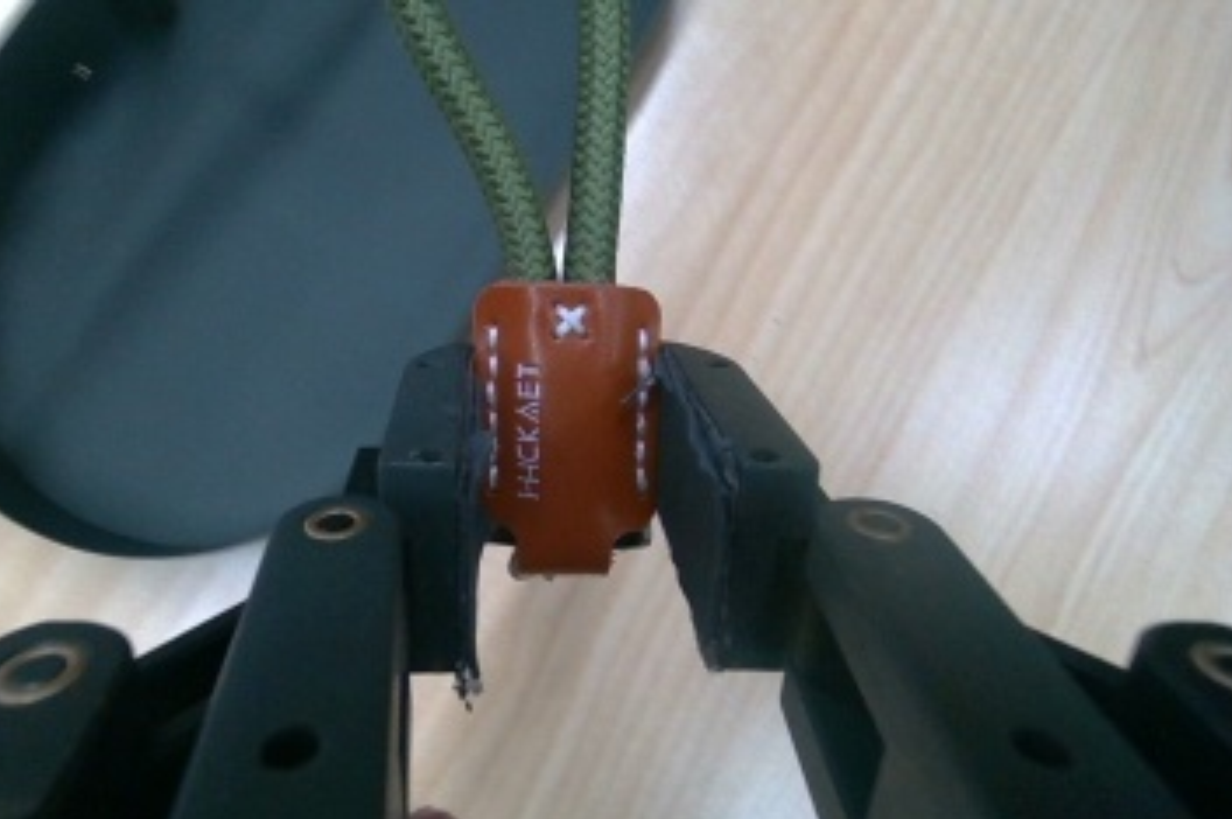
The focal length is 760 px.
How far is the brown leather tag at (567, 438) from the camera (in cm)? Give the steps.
Physical size ≈ 3.8 cm
Endpoints: (567, 285), (567, 572)
Size in the image = 572 − 285 = 287 px
Depth = focal length × physical size / size in the image = 760 × 3.8 / 287 = 10.1 cm
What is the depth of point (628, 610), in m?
0.228
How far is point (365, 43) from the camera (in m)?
0.246
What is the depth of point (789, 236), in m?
0.240
